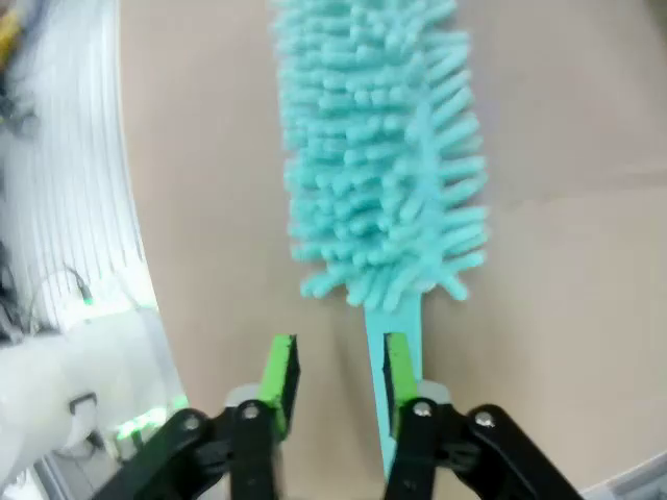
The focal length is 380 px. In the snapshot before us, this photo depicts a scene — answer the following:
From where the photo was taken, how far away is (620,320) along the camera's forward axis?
19.4 centimetres

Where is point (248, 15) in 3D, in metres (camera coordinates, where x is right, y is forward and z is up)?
(-0.067, 0.250, 0.192)

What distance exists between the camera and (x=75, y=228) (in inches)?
18.67

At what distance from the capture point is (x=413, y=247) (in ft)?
0.699

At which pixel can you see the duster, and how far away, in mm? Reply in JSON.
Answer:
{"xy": [381, 156], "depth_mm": 211}

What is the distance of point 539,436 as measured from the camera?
208mm

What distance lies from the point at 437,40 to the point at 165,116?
0.706ft

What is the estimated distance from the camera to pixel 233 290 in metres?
0.261

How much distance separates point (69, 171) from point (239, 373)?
46.5 centimetres

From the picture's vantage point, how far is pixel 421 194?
211mm

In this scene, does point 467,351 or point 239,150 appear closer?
point 467,351

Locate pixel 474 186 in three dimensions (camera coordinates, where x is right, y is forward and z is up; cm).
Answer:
(8.4, 21.2, 4.2)

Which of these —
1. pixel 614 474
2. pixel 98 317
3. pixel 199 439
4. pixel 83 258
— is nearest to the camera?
pixel 199 439

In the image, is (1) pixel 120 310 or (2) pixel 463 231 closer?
(2) pixel 463 231

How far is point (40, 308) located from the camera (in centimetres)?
49.9

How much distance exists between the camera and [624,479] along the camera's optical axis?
194mm

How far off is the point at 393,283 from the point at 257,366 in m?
0.116

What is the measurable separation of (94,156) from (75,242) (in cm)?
13.0
